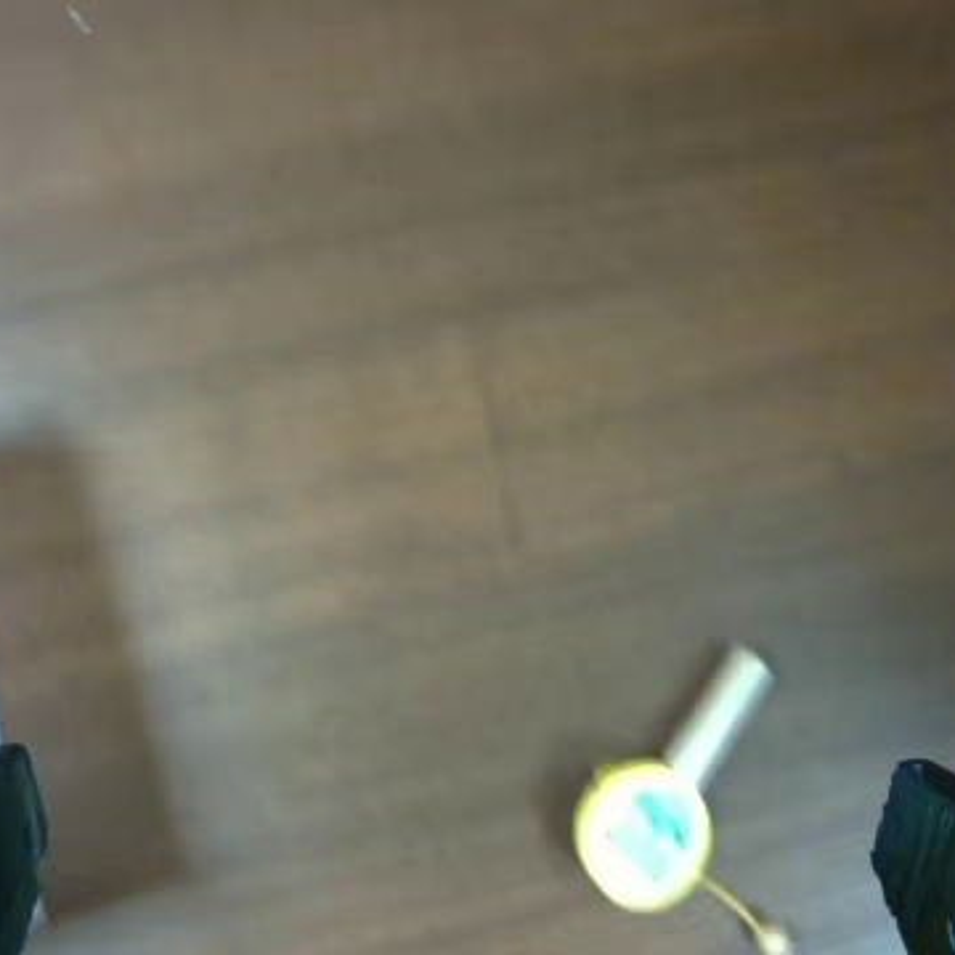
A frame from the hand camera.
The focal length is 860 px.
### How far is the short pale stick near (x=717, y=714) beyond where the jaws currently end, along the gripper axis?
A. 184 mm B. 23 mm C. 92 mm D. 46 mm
A

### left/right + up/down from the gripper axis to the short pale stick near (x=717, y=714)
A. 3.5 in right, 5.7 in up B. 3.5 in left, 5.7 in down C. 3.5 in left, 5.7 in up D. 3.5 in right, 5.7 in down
D

